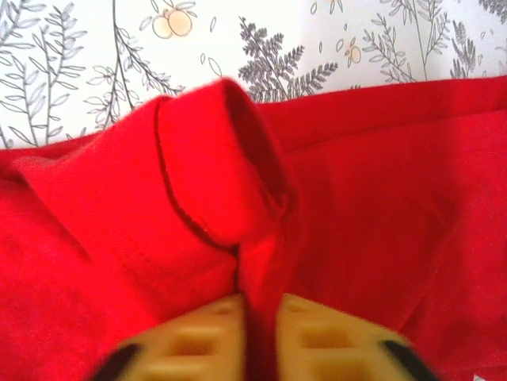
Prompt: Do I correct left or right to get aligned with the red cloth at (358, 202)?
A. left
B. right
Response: B. right

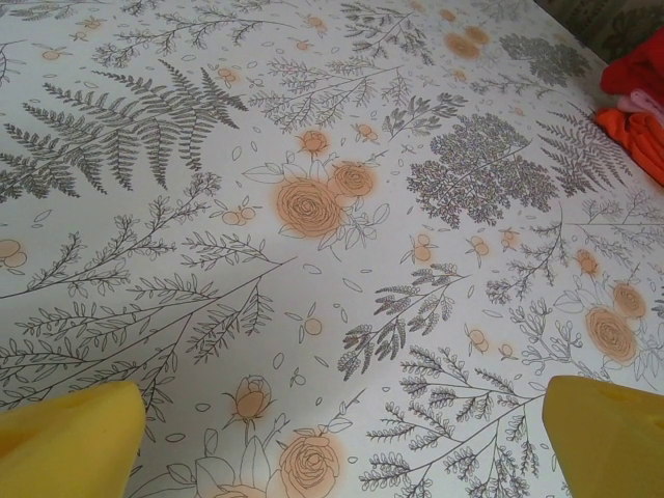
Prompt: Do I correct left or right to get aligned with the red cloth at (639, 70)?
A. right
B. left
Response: A. right

